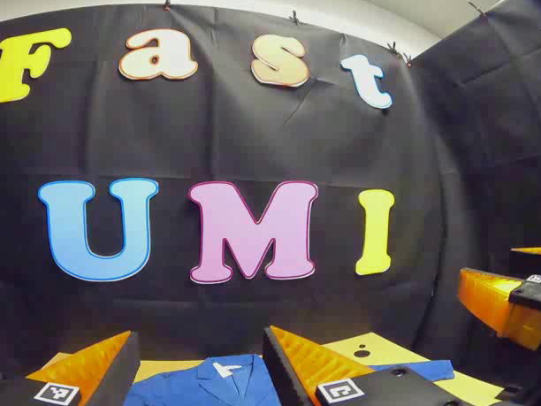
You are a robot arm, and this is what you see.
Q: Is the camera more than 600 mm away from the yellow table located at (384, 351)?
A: Yes
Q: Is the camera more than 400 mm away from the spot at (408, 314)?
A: Yes
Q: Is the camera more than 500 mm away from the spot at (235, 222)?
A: Yes
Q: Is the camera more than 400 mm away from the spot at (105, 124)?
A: Yes
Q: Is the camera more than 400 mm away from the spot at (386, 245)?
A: Yes
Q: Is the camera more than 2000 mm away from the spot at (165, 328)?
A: No
